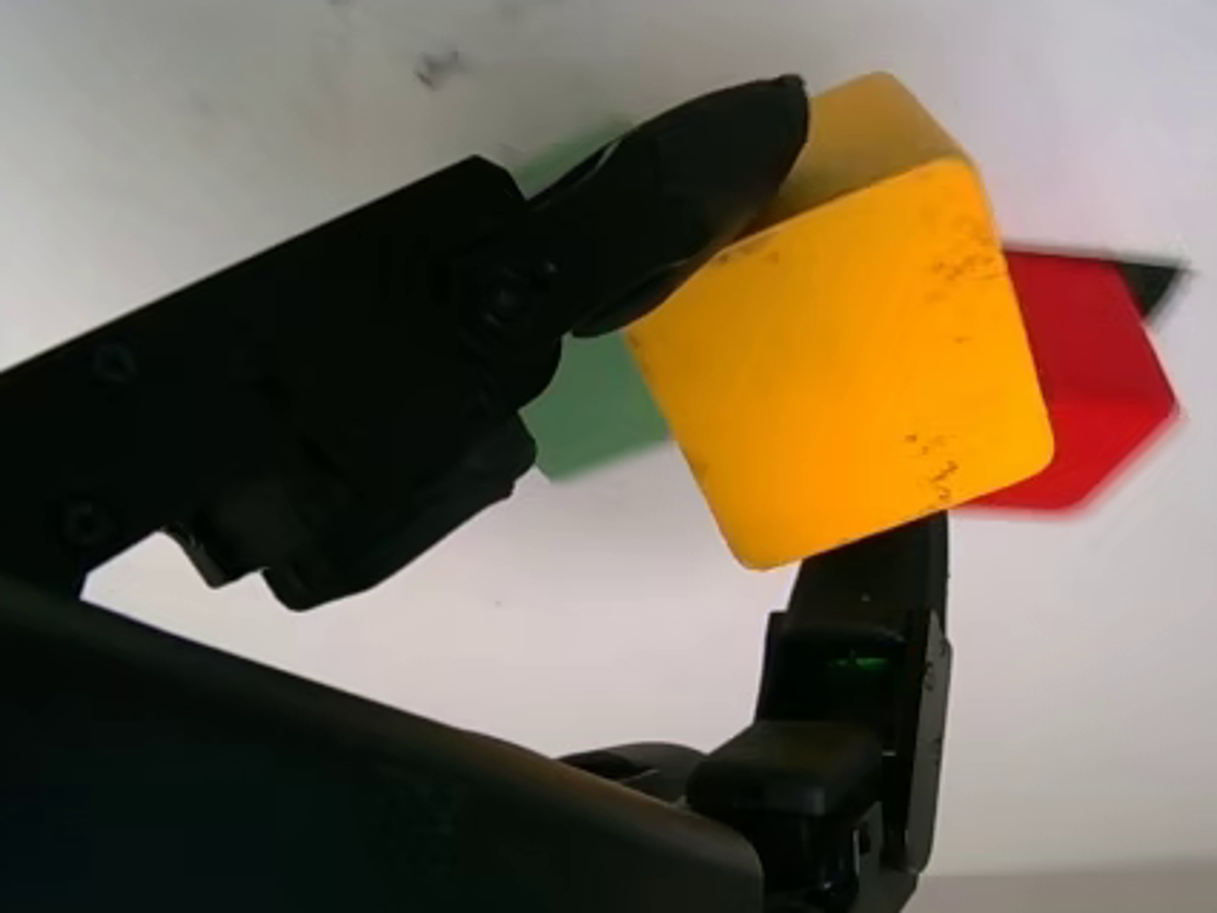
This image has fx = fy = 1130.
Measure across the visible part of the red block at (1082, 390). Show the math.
True span ~ 6.3 cm
Edge pixels: (1063, 507), (1104, 261)
Span in pixels = sqrt((1104 - 1063)**2 + (507 - 261)**2) = 249 px
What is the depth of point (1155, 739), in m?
0.630
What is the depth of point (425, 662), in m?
0.434
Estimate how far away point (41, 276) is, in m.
0.254
